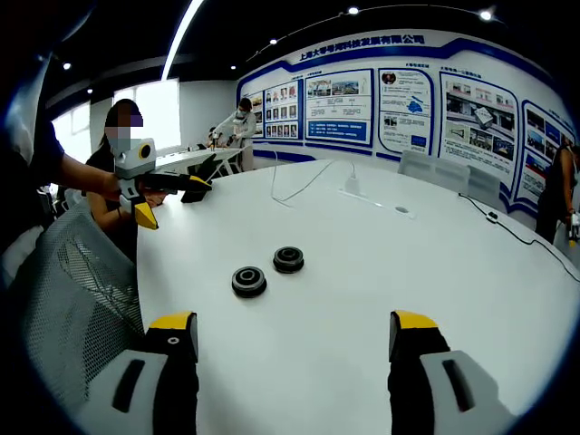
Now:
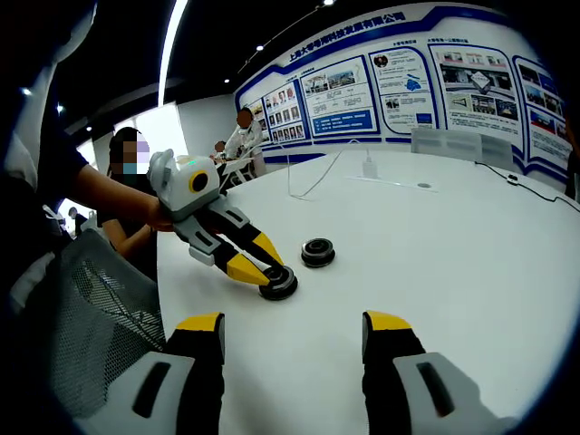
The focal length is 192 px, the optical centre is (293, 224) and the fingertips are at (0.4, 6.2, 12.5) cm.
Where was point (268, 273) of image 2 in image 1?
[241, 272]
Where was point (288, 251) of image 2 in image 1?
[261, 254]
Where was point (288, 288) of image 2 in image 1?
[258, 288]
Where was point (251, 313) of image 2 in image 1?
[223, 308]
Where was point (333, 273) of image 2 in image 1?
[301, 280]
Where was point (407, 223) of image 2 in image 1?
[377, 245]
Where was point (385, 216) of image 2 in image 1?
[358, 234]
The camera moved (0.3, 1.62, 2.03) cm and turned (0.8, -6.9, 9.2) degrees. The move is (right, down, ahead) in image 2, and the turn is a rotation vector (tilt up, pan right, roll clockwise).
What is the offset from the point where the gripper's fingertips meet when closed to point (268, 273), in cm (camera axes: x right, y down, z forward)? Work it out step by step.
Match in image 1: (241, 272)
Lens distortion: small
Corrected for the turn = (241, 272) rotated by (-0.8, 6.9, -9.2) degrees = (273, 279)
Disparity in y = 279 - 273 = 6 px, too small to triangulate
Depth by eye ~ 21.2 cm
Right of the camera = (x - centre x) * depth / focal length = (268 - 293) * 21.2 / 192 = -2.8 cm
Down from the camera = (y - centre y) * depth / focal length = (273 - 224) * 21.2 / 192 = 5.4 cm
From the fingertips = (right, down, depth) - fingertips = (-2.8, 5.4, 21.2) - (0.4, 6.2, 12.5) = (-3.2, -0.8, 8.7) cm
Between the fingers? no
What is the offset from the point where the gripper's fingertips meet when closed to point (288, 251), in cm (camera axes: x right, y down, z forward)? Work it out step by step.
Match in image 1: (261, 254)
Lens distortion: small
Corrected for the turn = (261, 254) rotated by (-0.8, 6.9, -9.2) degrees = (290, 259)
Disparity in y = 259 - 251 = 8 px, too small to triangulate
Depth by eye ~ 28.5 cm
Right of the camera = (x - centre x) * depth / focal length = (288 - 293) * 28.5 / 192 = -0.7 cm
Down from the camera = (y - centre y) * depth / focal length = (251 - 224) * 28.5 / 192 = 4.0 cm
From the fingertips = (right, down, depth) - fingertips = (-0.7, 4.0, 28.5) - (0.4, 6.2, 12.5) = (-1.1, -2.2, 16.0) cm
Between the fingers? no
